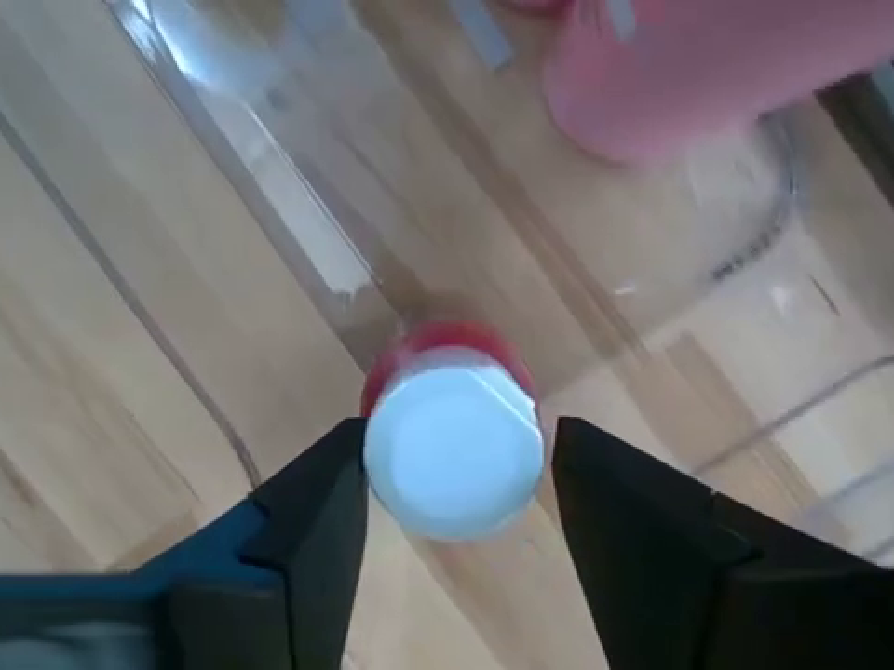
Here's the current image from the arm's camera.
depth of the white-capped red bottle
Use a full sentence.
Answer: The white-capped red bottle lies at roughly 3.5 inches from the camera.
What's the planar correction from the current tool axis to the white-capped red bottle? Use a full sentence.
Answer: The alignment correction needed for the white-capped red bottle in the gripper frame is 0.2 inches left and 0.4 inches up.
